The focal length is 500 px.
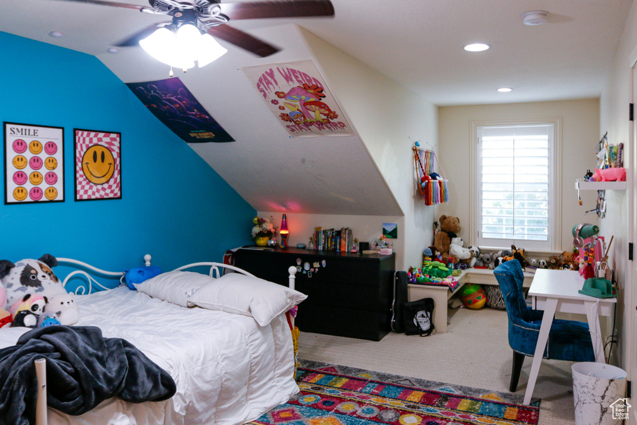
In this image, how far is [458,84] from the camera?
15.3 feet

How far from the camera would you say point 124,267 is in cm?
385

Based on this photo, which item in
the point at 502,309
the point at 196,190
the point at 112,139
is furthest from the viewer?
the point at 502,309

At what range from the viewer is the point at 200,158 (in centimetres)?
461

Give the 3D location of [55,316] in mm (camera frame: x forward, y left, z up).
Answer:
(2873, 1508, -595)

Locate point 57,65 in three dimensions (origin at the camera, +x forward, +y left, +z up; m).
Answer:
(3.34, 1.74, 0.98)

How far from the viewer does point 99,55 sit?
11.7 ft

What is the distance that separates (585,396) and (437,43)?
7.38 feet

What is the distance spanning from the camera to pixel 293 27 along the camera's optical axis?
113 inches

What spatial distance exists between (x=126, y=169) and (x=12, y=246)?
1.01m

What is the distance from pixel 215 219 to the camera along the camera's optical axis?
477cm

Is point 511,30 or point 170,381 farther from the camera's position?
point 511,30

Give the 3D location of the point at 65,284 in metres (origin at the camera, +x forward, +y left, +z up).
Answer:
(3.41, 1.72, -0.49)

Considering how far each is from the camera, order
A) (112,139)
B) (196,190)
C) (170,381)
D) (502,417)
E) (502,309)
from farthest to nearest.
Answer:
(502,309), (196,190), (112,139), (502,417), (170,381)

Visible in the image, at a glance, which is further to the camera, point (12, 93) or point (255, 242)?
point (255, 242)

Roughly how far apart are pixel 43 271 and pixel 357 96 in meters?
2.40

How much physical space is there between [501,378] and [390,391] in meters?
0.86

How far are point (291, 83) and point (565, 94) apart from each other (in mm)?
3258

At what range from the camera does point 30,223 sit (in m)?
3.21

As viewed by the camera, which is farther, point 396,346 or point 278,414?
point 396,346

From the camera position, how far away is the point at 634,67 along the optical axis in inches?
96.9

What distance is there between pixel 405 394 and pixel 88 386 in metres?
2.03

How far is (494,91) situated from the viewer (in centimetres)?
502
